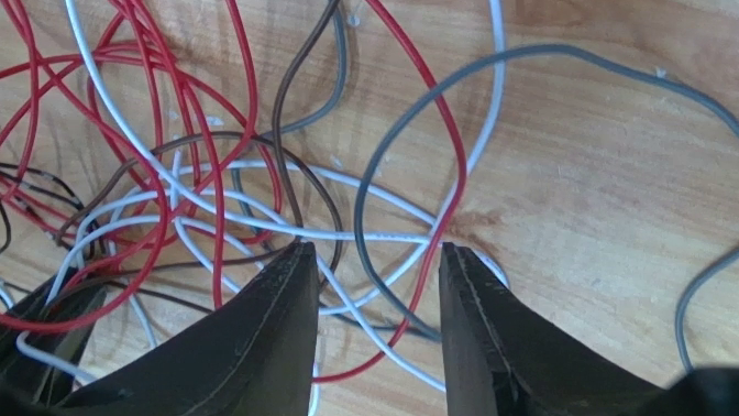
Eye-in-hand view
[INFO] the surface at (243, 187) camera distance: 8 inches
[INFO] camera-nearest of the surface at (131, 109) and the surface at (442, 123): The surface at (442, 123)
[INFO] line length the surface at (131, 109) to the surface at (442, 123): 4 inches
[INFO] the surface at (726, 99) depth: 6 inches
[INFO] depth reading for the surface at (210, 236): 9 inches
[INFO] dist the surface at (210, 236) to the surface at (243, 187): 1 inch
